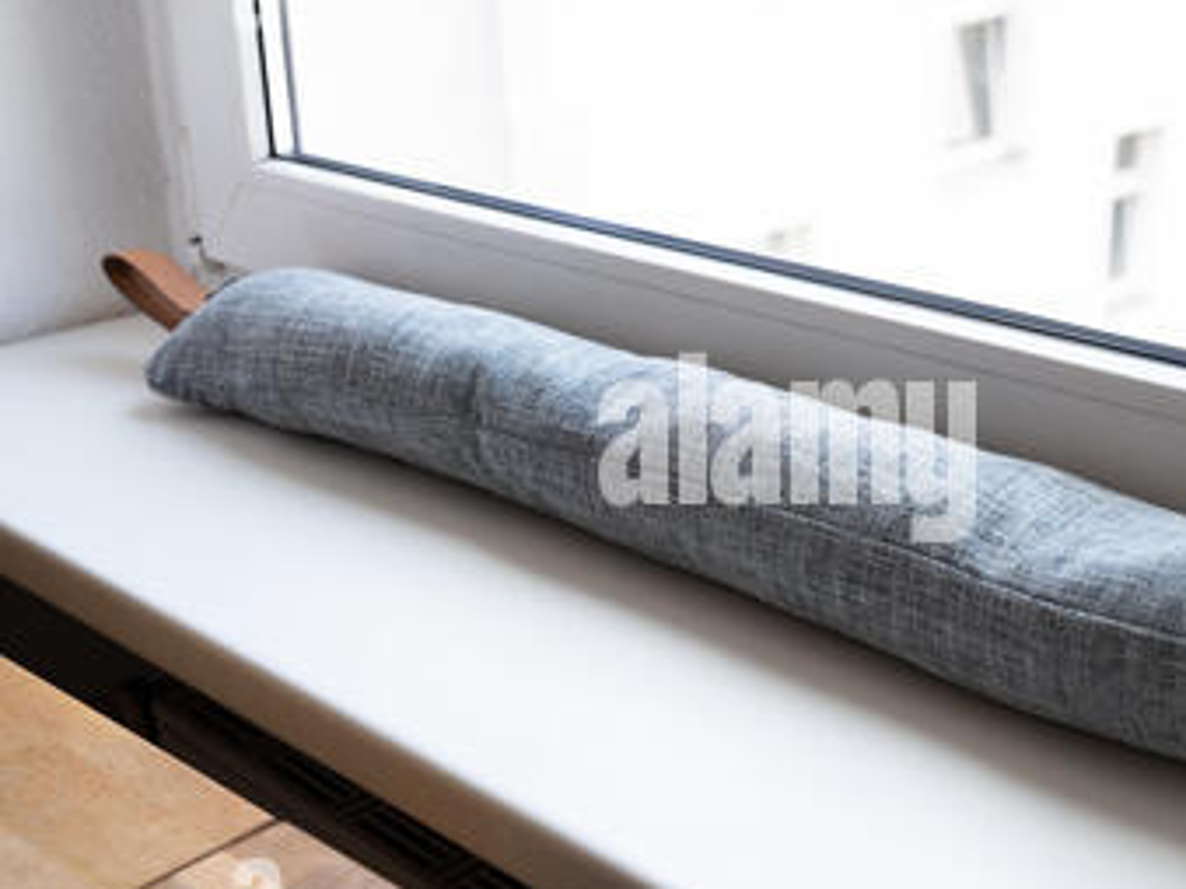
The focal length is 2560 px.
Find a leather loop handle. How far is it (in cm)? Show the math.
Pixel: (155, 285)
Edges: (106, 257), (201, 306)
Size in pixels = sqrt((201 - 106)^2 + (306 - 257)^2) = 107 px
Actual size: about 7.7 cm
Depth = focal length * actual size / size in pixels = 2560 * 7.7 / 107 = 184.2 cm
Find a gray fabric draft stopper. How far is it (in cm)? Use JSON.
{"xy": [851, 565], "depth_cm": 139.8}
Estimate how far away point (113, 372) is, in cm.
183.1
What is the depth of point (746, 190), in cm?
234.7
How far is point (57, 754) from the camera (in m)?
1.338
